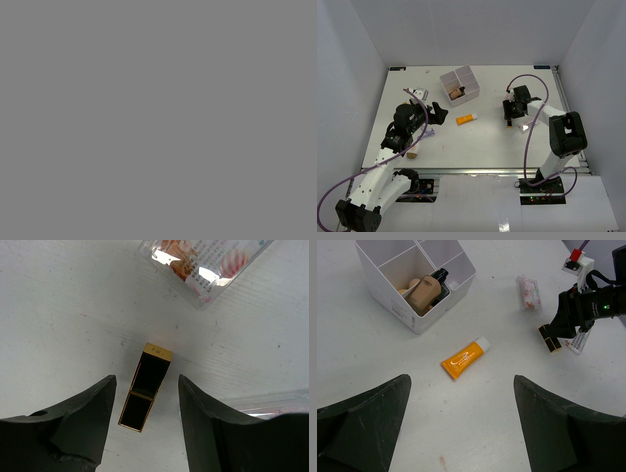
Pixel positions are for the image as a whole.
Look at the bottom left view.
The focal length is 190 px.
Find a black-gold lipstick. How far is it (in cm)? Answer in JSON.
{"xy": [145, 387], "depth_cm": 15.0}
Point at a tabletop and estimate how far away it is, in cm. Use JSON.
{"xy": [57, 312], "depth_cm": 15.9}
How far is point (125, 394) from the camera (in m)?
0.181
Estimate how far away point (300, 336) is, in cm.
14.3
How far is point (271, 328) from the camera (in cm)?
14.4
